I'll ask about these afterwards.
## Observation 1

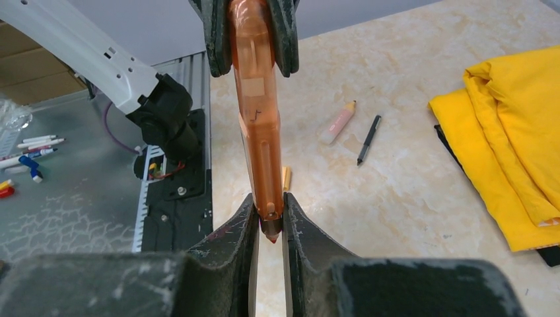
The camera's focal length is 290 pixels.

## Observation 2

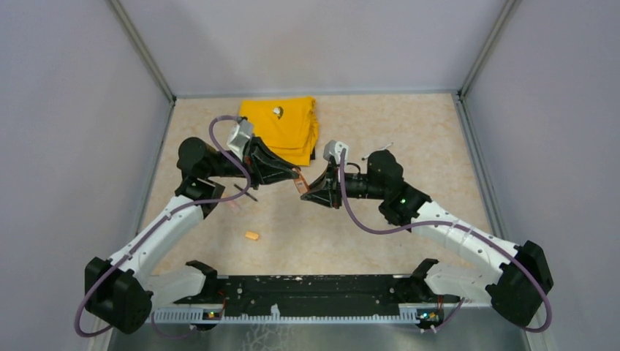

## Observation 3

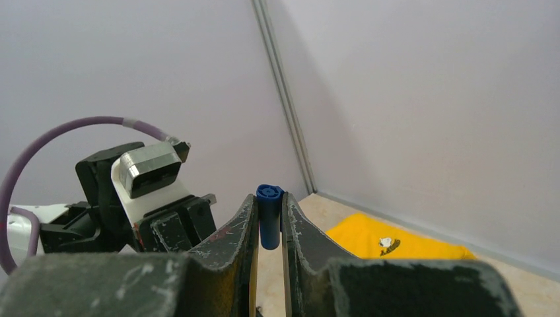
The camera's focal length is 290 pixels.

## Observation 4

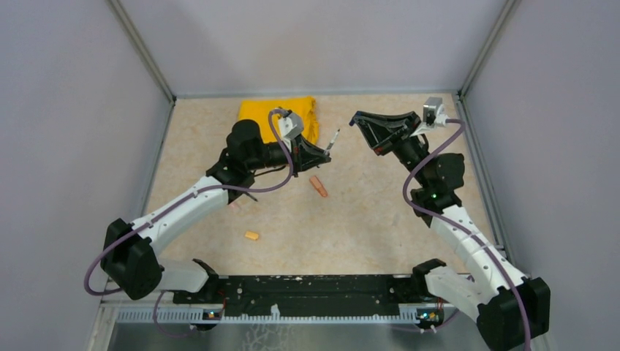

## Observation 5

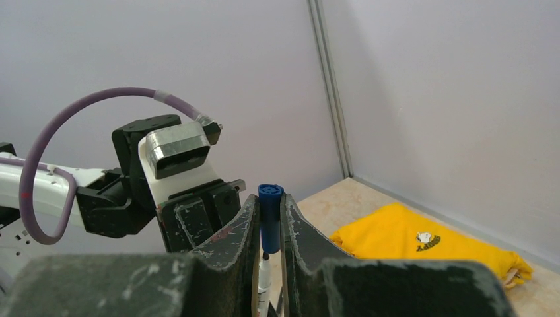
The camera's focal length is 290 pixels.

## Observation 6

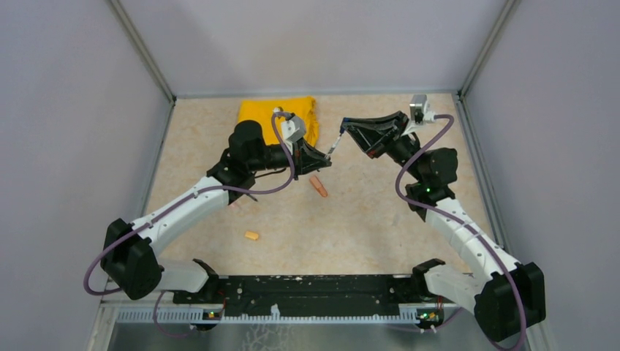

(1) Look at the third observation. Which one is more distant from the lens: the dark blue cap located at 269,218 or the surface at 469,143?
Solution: surface at 469,143
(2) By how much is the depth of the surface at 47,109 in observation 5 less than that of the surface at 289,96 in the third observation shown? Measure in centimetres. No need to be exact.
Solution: 32
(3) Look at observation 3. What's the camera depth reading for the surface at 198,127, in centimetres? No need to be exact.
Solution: 84
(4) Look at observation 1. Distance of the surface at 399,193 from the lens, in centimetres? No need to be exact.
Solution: 40
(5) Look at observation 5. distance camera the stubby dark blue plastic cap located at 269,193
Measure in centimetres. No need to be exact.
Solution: 13
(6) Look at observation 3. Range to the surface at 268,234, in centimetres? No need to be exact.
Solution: 15
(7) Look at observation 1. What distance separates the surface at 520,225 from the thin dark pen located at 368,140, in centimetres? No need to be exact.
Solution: 22
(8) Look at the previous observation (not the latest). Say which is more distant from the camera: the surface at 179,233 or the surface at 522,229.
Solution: surface at 522,229
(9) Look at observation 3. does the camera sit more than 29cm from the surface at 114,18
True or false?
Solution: true
